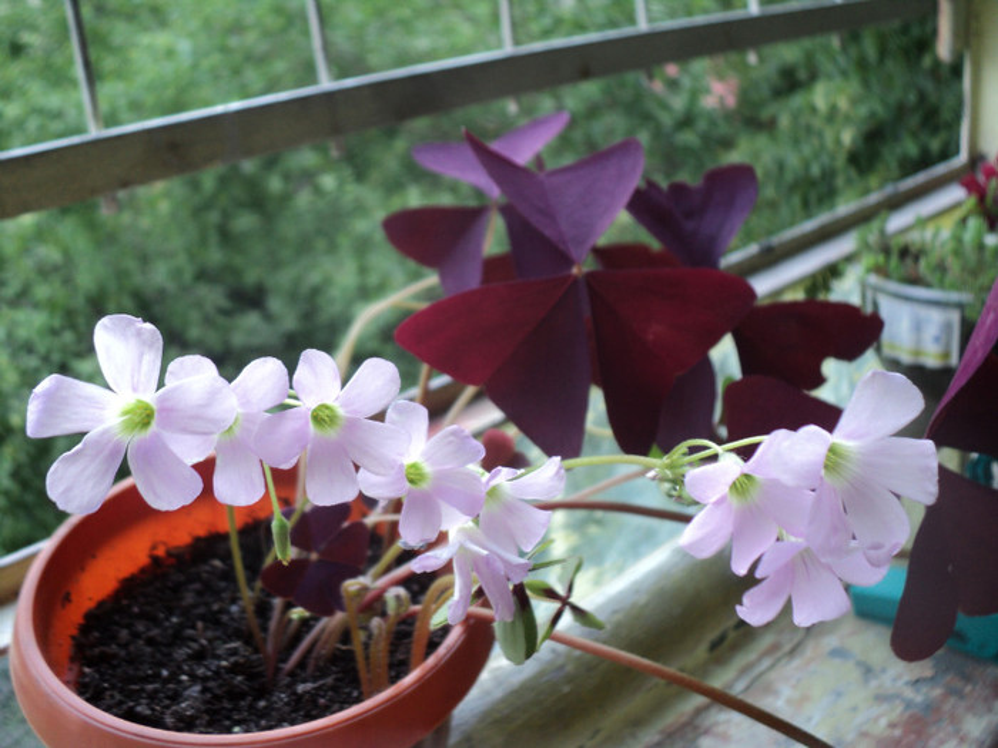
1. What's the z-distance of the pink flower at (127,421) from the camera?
367 mm.
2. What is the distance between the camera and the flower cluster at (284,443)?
365 mm.
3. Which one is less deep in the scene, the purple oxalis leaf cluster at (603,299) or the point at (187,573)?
The purple oxalis leaf cluster at (603,299).
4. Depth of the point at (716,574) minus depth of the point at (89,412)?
220 mm.
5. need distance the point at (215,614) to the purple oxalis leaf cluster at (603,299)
172 mm.
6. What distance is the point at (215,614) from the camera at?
513 mm.
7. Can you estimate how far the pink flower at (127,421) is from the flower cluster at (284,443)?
38 mm.
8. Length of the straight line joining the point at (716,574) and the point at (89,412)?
292 mm.
